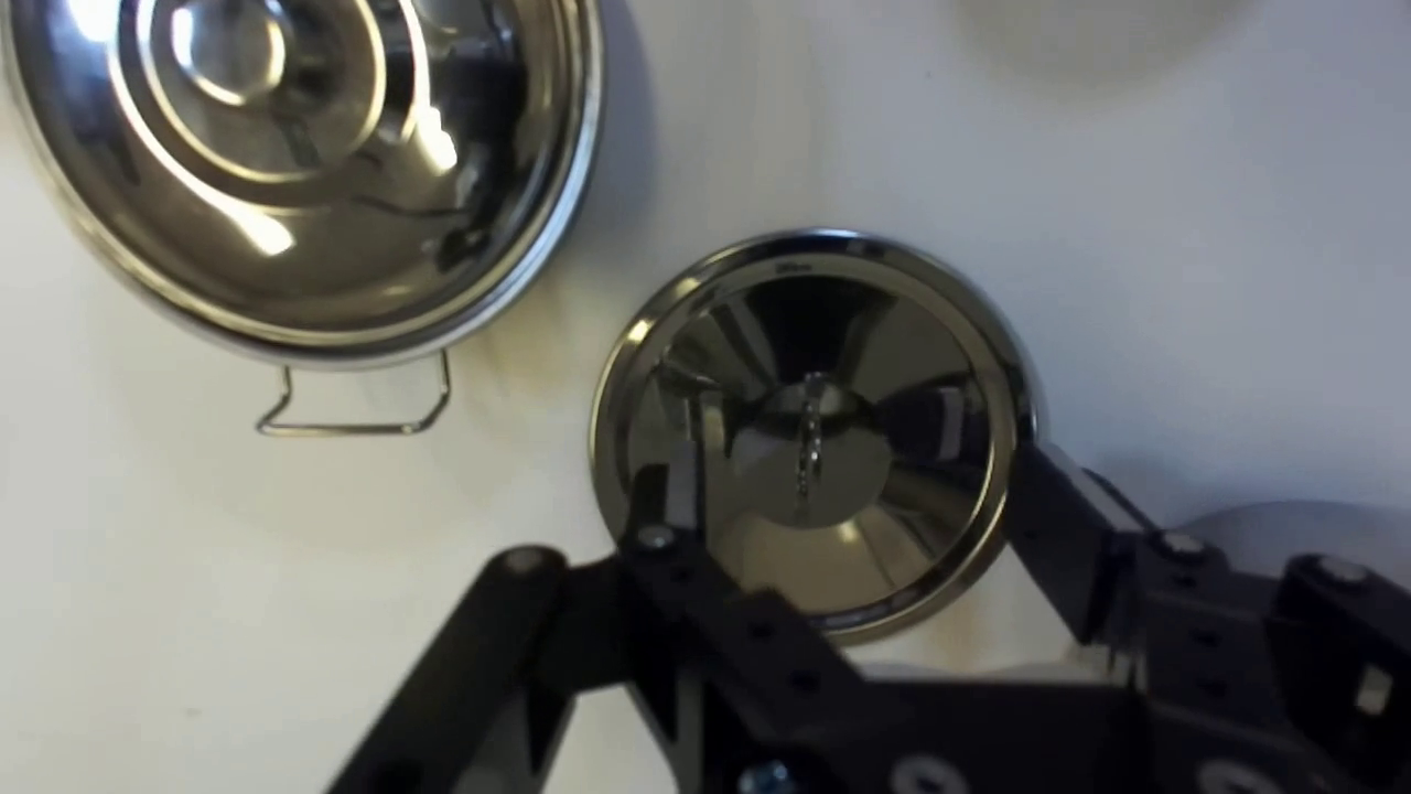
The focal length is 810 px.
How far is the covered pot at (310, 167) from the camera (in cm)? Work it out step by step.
Physical span ~ 8.4 cm
Edge pixels: (71, 217), (572, 217)
Span in the image = 572 - 71 = 501 px
Depth = focal length * physical span / span in the image = 810 * 8.4 / 501 = 13.6 cm
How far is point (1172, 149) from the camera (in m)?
0.16
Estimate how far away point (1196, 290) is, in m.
0.17
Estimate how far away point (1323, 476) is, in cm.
17.8
